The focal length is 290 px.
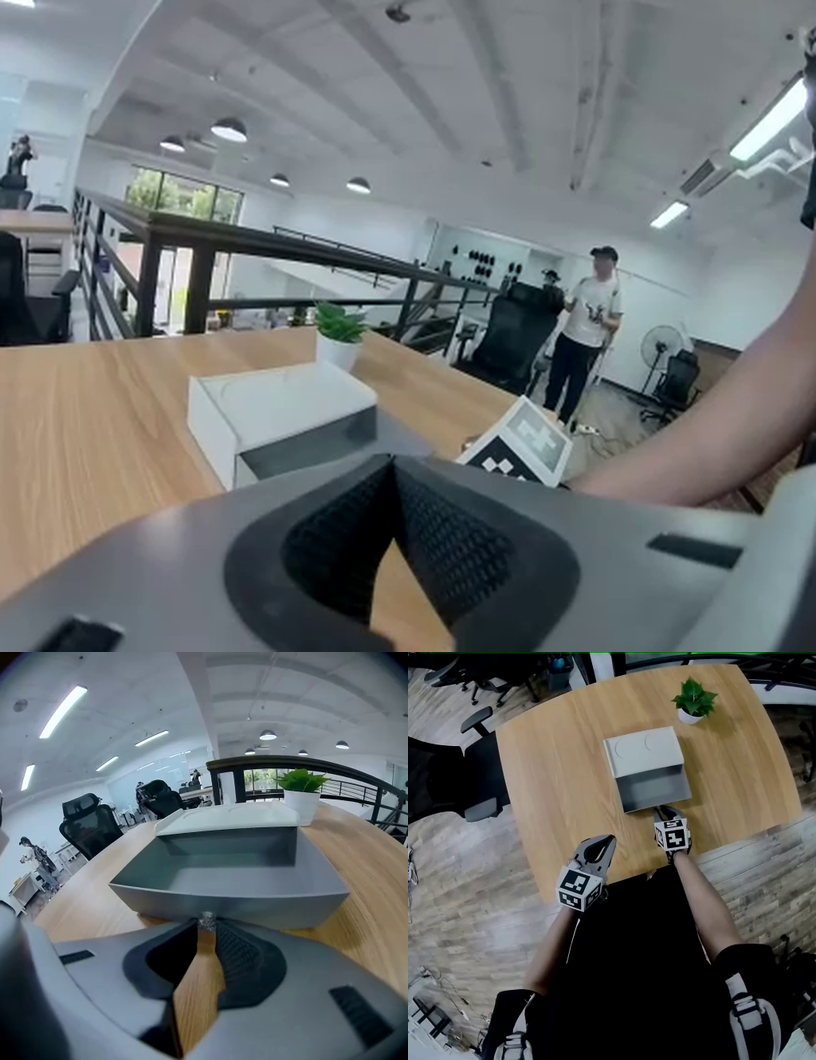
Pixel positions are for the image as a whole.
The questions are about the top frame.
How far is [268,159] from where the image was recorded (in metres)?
5.693

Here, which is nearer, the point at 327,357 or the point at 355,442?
the point at 355,442

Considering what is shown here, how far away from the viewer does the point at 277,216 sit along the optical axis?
19.597 ft

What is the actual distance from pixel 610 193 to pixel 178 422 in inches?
252.66

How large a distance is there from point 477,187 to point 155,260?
19.365 feet

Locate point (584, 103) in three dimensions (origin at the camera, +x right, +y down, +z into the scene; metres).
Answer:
(2.073, -2.544, 2.542)

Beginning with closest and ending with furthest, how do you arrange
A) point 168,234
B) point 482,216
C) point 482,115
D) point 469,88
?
point 168,234 < point 469,88 < point 482,115 < point 482,216

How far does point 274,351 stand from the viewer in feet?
2.148

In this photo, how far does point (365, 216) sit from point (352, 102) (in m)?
2.400

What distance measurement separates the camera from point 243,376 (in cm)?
38.7

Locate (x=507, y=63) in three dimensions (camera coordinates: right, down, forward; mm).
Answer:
(1217, -3066, 2579)

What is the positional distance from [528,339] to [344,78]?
171.56 inches

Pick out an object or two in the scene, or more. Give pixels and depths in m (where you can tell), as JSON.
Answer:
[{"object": "box", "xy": [284, 410], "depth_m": 0.354}, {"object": "person", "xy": [593, 328]}]

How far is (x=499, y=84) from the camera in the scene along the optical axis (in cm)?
296.4

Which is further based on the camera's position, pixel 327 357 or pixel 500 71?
pixel 500 71

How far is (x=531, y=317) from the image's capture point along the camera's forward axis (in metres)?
2.134

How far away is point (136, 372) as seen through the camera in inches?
15.16

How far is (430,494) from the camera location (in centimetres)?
8.4
